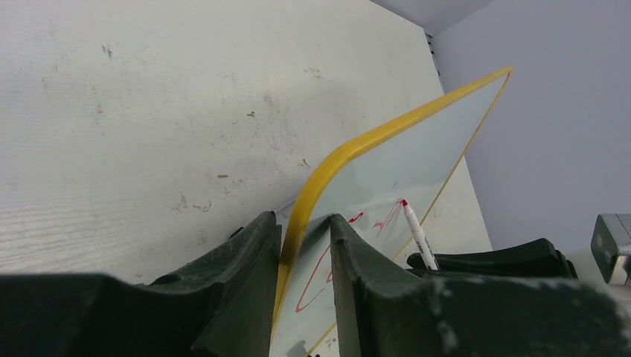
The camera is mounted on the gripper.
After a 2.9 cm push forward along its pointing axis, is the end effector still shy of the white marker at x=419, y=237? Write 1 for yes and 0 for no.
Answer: 1
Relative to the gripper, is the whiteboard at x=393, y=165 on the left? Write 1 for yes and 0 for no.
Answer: 0
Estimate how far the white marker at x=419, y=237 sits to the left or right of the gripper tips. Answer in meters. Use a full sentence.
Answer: To be in line with the white marker at x=419, y=237, the fingertips should slide 0.094 m to the right.
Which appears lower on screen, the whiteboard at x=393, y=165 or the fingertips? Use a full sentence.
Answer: In the camera image, the fingertips appear lower than the whiteboard at x=393, y=165.
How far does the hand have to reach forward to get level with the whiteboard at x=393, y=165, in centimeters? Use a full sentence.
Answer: The gripper's remaining advance to be level with the whiteboard at x=393, y=165 is 4.0 cm.
